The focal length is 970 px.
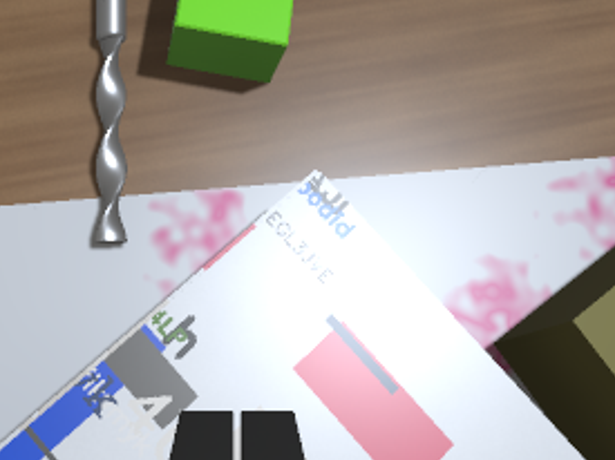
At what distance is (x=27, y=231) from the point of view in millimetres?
221

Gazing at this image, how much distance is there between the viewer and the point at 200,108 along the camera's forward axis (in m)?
0.237

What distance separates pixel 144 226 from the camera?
22.7 cm

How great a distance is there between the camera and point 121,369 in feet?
0.637

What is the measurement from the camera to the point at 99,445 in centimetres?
19.0
